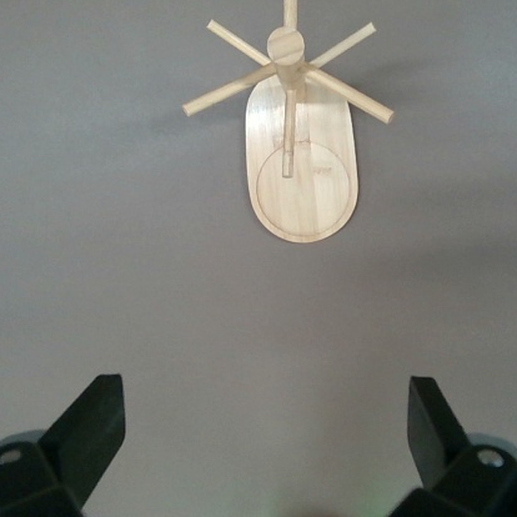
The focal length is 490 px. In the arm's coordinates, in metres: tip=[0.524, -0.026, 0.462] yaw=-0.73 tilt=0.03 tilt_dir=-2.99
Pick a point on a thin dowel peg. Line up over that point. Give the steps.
Thin dowel peg: at (287, 5)
Going straight down, the gripper lands at: (296, 230)
Gap right in the picture: about 0.002 m
Gap up in the picture: about 0.197 m
Picture right, in the arm's axes = (cos(yaw), sin(yaw)) = (cos(-0.73), sin(-0.73)) = (0.745, -0.667)
Picture up, in the arm's axes = (-sin(yaw), cos(yaw)) = (0.667, 0.745)
Move = gap right * picture right + gap up * picture up = 0.002 * (0.745, -0.667) + 0.197 * (0.667, 0.745) = (0.133, 0.145) m
New position = tip + move = (0.524, -0.026) + (0.133, 0.145) = (0.657, 0.119) m
Distance to move = sqrt(0.133^2 + 0.145^2) = 0.197 m
Lined up already (within 0.02 m)? 0.197 >= 0.02, so no
